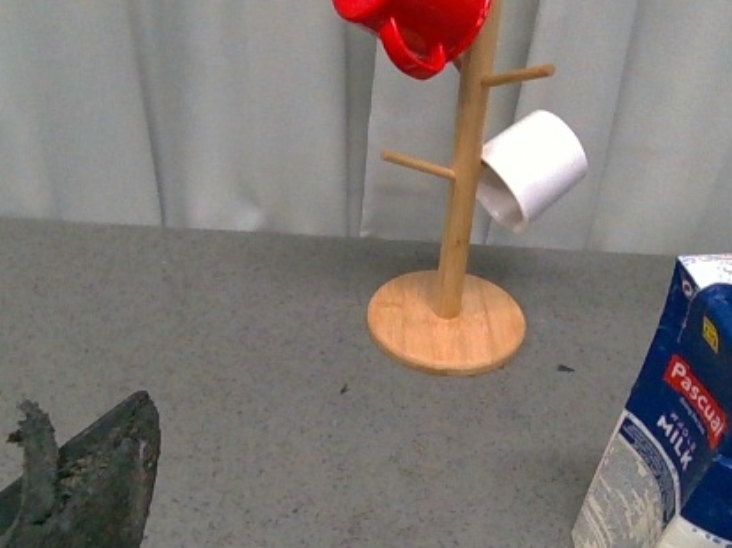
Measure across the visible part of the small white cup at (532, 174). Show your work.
Real size ≈ 6.3 cm
Edge pixels: (501, 133), (553, 202)
Size in pixels = √((553 − 501)² + (202 − 133)²) = 86 px
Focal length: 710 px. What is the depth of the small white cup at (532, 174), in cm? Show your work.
Depth = focal length × real size / size in pixels = 710 × 6.3 / 86 = 52.0 cm
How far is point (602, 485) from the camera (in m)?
0.378
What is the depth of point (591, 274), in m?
0.663
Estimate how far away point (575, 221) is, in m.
0.686
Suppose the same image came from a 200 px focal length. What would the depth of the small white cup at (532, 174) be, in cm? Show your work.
Depth = focal length × real size / size in pixels = 200 × 6.3 / 86 = 14.7 cm
